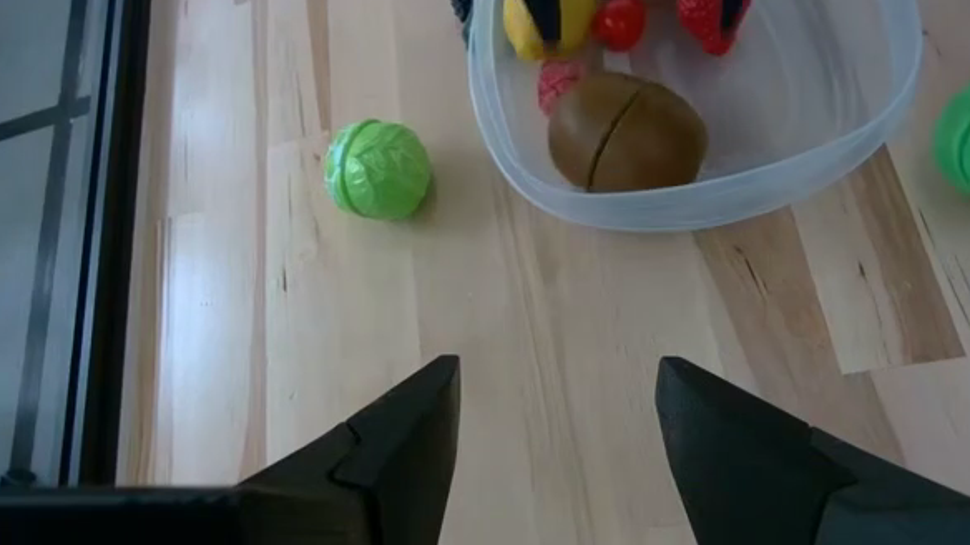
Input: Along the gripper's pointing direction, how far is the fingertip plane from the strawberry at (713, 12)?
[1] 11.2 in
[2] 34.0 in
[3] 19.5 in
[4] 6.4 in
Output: 4
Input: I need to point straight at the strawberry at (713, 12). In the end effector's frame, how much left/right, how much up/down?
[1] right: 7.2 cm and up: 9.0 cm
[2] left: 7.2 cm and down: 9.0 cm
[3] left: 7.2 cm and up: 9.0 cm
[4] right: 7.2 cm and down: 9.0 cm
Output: 1
